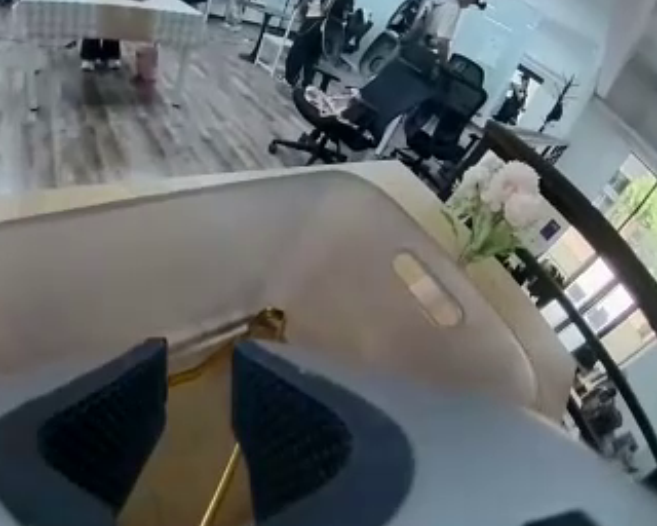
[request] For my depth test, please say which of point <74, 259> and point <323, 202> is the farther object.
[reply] point <323, 202>
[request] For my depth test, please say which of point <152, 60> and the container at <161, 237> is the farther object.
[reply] point <152, 60>
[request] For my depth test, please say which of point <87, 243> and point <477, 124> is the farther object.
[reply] point <477, 124>
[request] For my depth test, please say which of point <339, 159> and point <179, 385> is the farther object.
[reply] point <339, 159>
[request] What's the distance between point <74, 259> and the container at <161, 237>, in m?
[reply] about 0.060 meters
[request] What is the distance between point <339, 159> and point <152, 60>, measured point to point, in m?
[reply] about 1.778 meters
